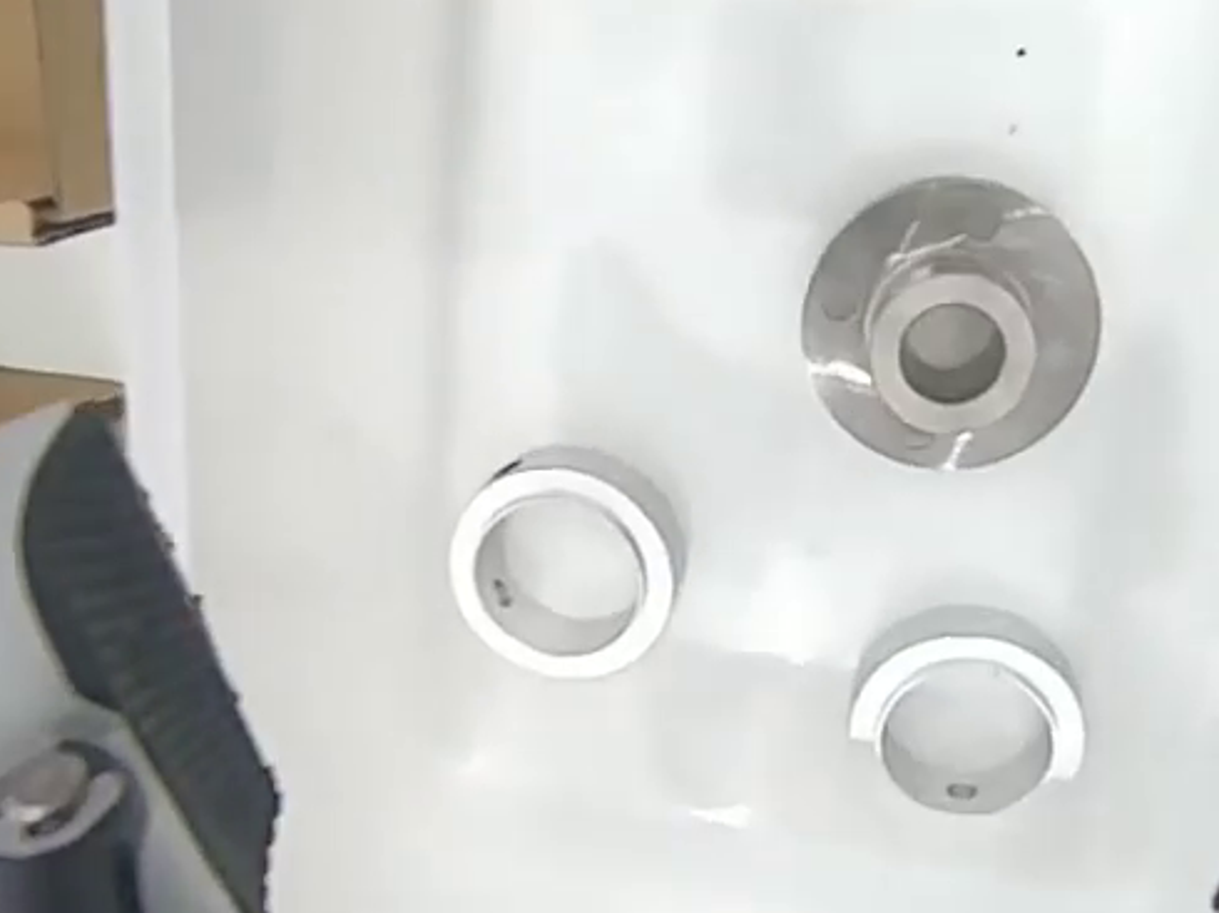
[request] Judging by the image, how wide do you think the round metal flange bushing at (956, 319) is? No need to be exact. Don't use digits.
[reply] Five centimetres
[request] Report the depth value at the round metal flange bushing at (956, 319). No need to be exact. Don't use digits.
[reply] Twenty-two centimetres
